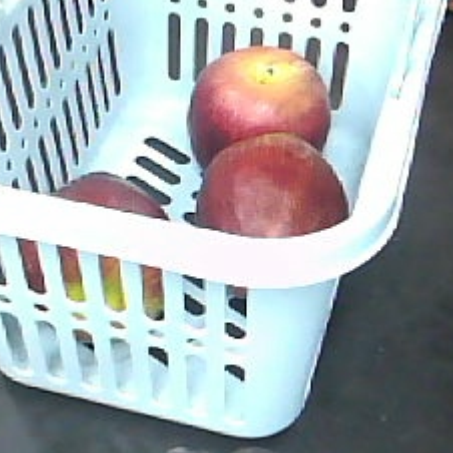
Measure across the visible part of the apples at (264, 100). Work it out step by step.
Real size ≈ 7.5 cm
Endpoints: (188, 111), (327, 91)
Apparent size = √((327 − 188)² + (111 − 91)²) = 140 px
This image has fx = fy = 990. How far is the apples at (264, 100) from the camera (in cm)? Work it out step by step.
Distance from the camera = focal length × real size ÷ apparent size = 990 × 7.5 ÷ 140 = 53.0 cm
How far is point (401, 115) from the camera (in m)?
0.385
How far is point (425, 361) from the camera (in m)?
0.489
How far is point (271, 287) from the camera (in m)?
0.335
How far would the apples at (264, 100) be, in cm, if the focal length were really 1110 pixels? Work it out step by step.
Distance from the camera = focal length × real size ÷ apparent size = 1110 × 7.5 ÷ 140 = 59.5 cm
